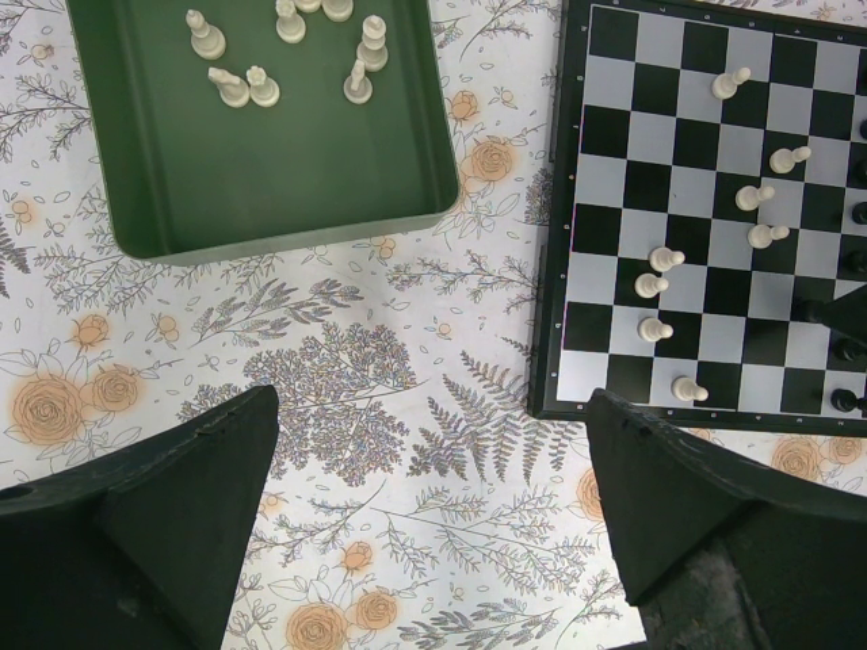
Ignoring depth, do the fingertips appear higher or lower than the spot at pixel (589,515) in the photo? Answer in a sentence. The fingertips are higher in the photo.
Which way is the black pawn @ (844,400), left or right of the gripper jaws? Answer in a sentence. Relative to the gripper, the black pawn @ (844,400) is on the right.
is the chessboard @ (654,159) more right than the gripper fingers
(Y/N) Y.
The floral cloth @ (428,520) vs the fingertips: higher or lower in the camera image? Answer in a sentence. In the camera image, the floral cloth @ (428,520) appears lower than the fingertips.
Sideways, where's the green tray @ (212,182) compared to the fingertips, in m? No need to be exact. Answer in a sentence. Compared with the fingertips, the green tray @ (212,182) sits off to the side by 0.14 m left.
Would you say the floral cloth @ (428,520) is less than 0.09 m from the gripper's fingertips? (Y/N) N.
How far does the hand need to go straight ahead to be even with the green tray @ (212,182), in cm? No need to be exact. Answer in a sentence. Along the gripper's pointing direction, the green tray @ (212,182) lies ahead of the fingertips by 20 cm.
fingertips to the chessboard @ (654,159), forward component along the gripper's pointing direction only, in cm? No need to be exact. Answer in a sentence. Along where the gripper points, the separation between its tips and the chessboard @ (654,159) is 23 cm.
